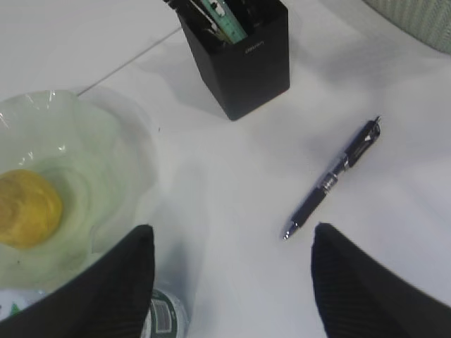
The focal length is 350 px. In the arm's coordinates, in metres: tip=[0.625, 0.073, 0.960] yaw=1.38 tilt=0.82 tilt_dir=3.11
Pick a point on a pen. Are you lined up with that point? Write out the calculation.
Pen: at (365, 139)
Spot straight below the gripper: (267, 292)
Offset right in the picture ~ 0.097 m
Offset up in the picture ~ 0.132 m
Picture right, in the arm's axes = (cos(yaw), sin(yaw)) = (cos(1.38), sin(1.38)) = (0.190, 0.982)
Picture up, in the arm's axes = (-sin(yaw), cos(yaw)) = (-0.982, 0.190)
Move = offset right * picture right + offset up * picture up = 0.097 * (0.190, 0.982) + 0.132 * (-0.982, 0.190) = (-0.111, 0.120) m
Target = tip + move = (0.625, 0.073) + (-0.111, 0.120) = (0.514, 0.193) m
Distance to move = sqrt((-0.111)**2 + 0.120**2) = 0.163 m
Lined up (within 0.02 m)? 0.163 >= 0.02, so no
